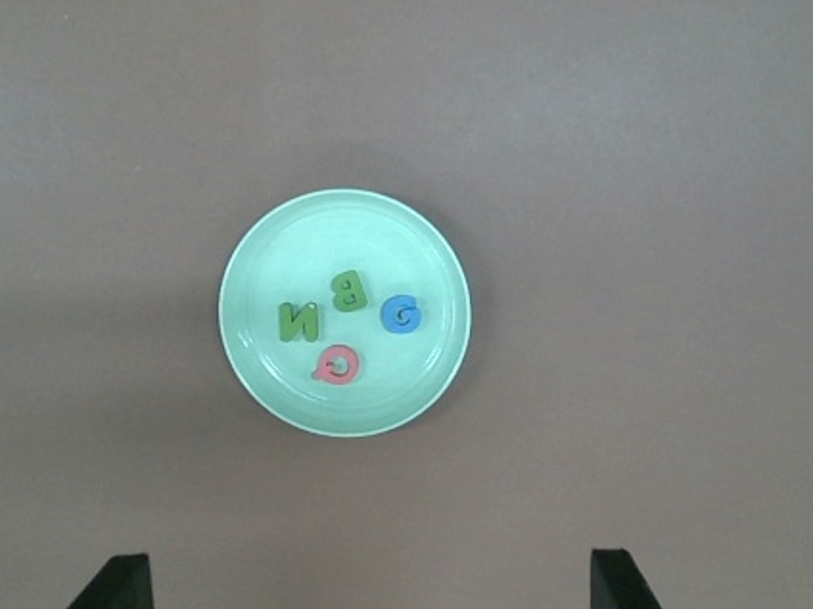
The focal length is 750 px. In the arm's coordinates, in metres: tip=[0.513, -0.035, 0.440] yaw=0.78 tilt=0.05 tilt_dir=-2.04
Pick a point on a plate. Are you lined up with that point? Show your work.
Plate: at (346, 301)
Going straight down, the gripper lands at: (425, 297)
Gap right in the picture ~ -0.064 m
Gap up in the picture ~ -0.003 m
Picture right, in the arm's axes = (cos(yaw), sin(yaw)) = (cos(0.78), sin(0.78)) = (0.711, 0.703)
Picture up, in the arm's axes = (-sin(yaw), cos(yaw)) = (-0.703, 0.711)
Move = gap right * picture right + gap up * picture up = -0.064 * (0.711, 0.703) + (-0.003) * (-0.703, 0.711) = (-0.043, -0.047) m
Target = tip + move = (0.513, -0.035) + (-0.043, -0.047) = (0.470, -0.082) m
Length of the move = sqrt((-0.043)**2 + (-0.047)**2) = 0.064 m
Lined up (within 0.02 m)? 0.064 >= 0.02, so no
